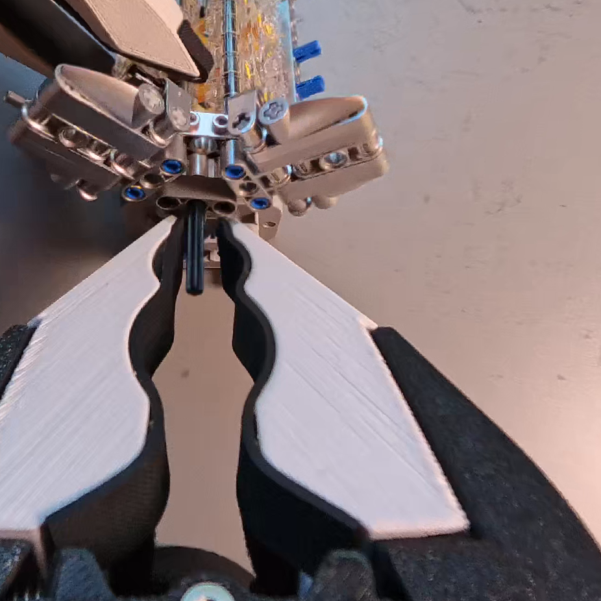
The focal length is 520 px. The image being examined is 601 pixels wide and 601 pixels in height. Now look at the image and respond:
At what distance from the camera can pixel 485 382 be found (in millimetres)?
200

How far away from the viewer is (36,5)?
136 millimetres

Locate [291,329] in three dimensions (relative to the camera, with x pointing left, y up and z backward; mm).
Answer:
(3, -5, -98)

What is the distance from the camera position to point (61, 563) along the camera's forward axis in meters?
0.056

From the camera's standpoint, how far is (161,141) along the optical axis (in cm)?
12.4

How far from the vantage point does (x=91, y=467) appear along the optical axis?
6.8cm

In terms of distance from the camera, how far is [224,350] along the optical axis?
18.8 centimetres

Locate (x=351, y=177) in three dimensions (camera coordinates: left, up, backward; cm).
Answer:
(-1.2, 3.3, -14.1)

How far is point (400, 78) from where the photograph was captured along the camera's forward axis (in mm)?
235

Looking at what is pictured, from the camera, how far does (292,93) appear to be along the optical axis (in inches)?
6.06

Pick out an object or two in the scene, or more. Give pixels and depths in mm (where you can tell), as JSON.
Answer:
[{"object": "black rod", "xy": [194, 265]}, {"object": "grey table", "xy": [496, 163], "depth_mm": 229}]
